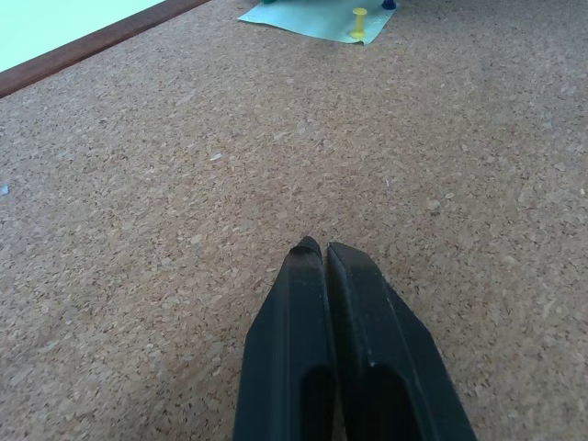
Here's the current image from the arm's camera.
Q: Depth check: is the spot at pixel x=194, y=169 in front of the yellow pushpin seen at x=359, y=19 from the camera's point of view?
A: yes
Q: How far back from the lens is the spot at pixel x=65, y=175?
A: 13.7 cm
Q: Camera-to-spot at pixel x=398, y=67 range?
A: 16.5 cm
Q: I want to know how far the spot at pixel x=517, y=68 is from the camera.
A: 15.9 cm
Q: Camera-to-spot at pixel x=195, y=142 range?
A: 14.3 cm
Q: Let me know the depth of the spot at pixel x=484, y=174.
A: 12.5 cm
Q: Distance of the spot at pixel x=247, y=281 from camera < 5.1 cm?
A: no
